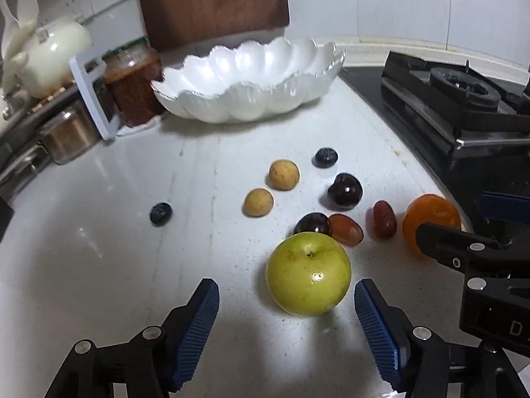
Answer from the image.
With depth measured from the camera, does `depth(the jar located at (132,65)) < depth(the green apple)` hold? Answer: No
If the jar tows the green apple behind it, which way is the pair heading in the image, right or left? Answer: Left
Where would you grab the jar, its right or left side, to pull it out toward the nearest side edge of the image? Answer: Left
